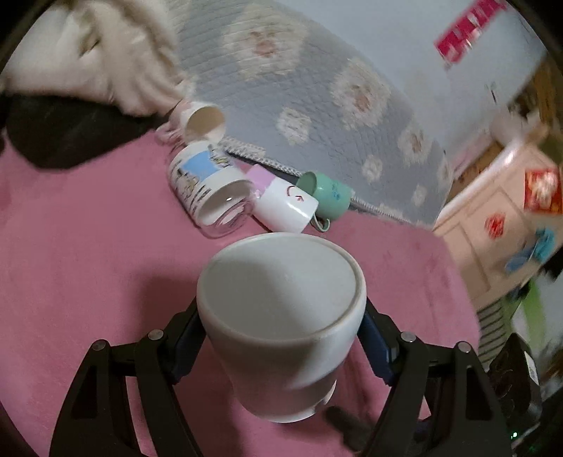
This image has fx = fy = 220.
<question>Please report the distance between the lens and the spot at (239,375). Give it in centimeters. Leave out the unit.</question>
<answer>7.9</answer>
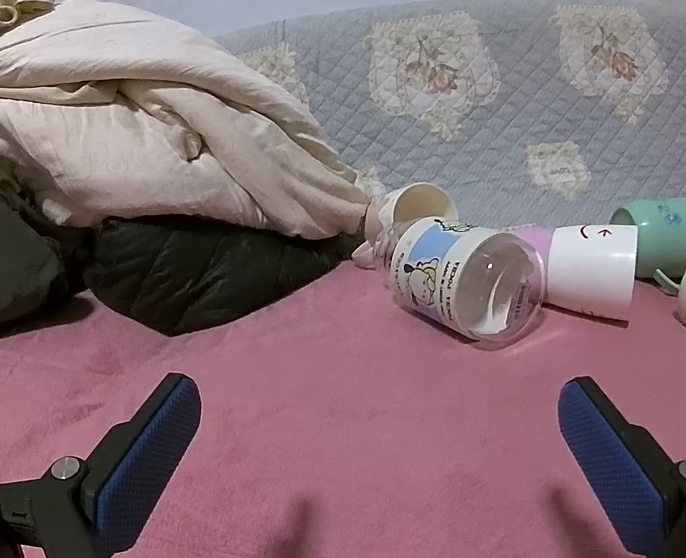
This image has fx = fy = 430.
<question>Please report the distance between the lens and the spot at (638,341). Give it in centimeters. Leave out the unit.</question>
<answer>26.2</answer>
